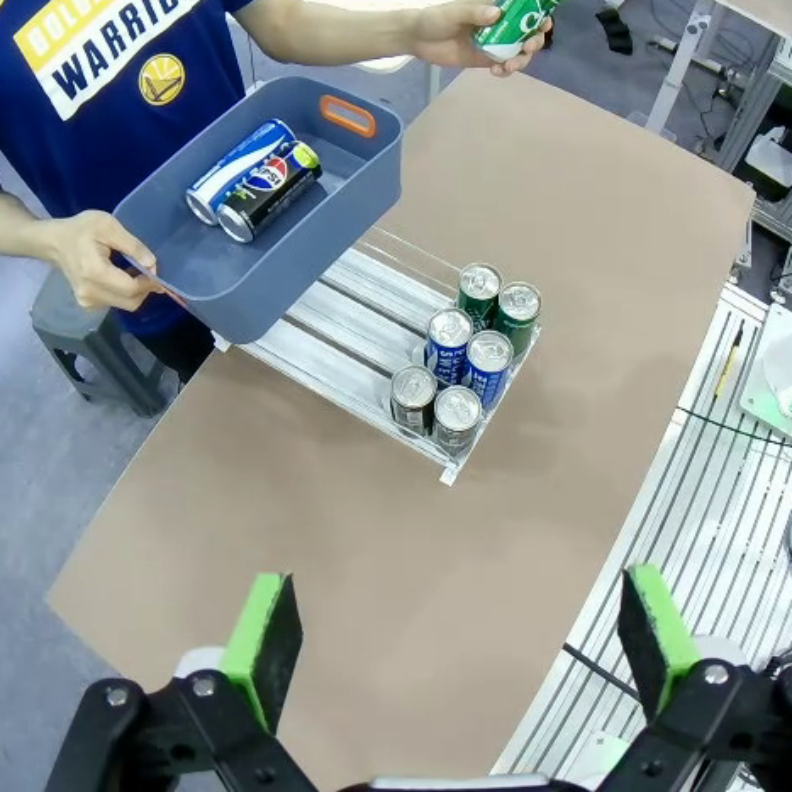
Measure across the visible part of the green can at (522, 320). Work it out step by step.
Physical size ≈ 4.7 cm
Edges: (497, 315), (537, 323)
Size in the image = √((537 - 497)² + (323 - 315)²) = 41 px
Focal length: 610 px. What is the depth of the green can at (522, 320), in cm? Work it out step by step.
Depth = focal length × physical size / size in the image = 610 × 4.7 / 41 = 69.9 cm
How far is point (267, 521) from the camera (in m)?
0.722
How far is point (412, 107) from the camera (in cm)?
220.5
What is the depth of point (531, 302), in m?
0.704
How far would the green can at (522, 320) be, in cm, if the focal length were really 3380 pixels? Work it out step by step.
Depth = focal length × physical size / size in the image = 3380 × 4.7 / 41 = 387.5 cm
